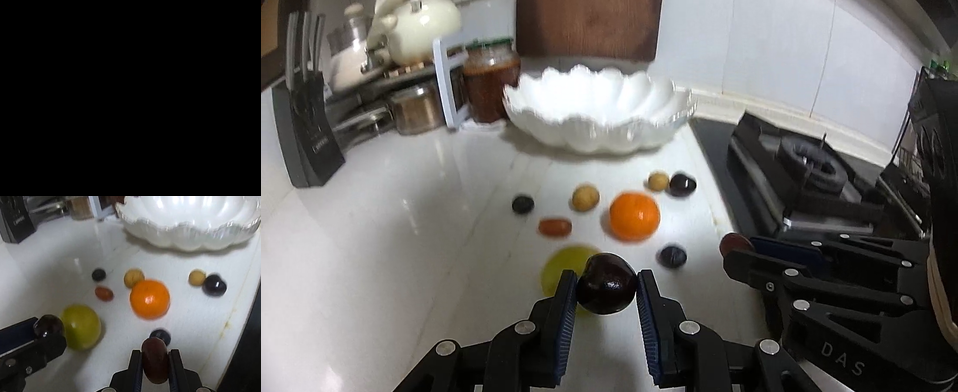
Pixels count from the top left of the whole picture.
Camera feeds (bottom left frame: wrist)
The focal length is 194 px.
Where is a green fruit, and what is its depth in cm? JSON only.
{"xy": [81, 326], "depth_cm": 17.5}
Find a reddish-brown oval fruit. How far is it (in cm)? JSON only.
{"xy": [156, 363], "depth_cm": 11.1}
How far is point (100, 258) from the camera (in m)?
0.331
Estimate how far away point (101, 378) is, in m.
0.174
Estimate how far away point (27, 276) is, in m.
0.332
